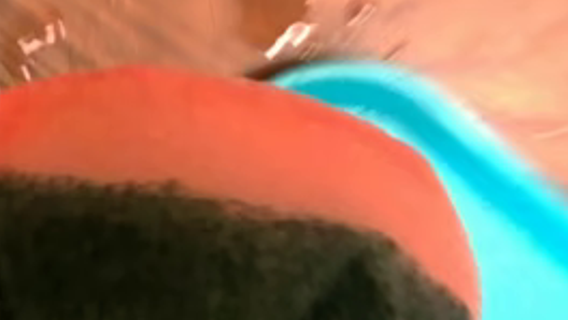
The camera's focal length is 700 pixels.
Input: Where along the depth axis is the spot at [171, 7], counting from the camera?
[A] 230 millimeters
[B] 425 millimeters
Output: A
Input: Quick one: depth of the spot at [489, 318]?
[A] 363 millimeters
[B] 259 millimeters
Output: B
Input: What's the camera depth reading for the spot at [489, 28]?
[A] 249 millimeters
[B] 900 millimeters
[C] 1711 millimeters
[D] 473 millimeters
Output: A
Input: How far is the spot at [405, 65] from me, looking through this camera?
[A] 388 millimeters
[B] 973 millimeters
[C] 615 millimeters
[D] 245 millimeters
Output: D
